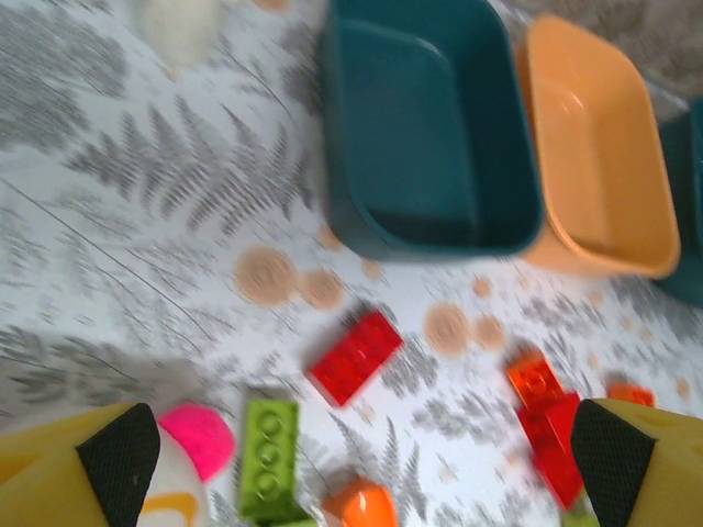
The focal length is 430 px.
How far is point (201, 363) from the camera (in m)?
0.259
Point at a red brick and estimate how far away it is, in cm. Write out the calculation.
Position in the image: (354, 354)
Edge pixels: (321, 392), (390, 325)
Size in the image = sqrt((390 - 321)**2 + (392 - 325)**2) = 96 px
Actual size ~ 6.5 cm
Depth = focal length * actual size / size in the image = 430 * 6.5 / 96 = 29.1 cm
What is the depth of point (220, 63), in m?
0.318
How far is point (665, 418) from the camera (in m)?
0.077
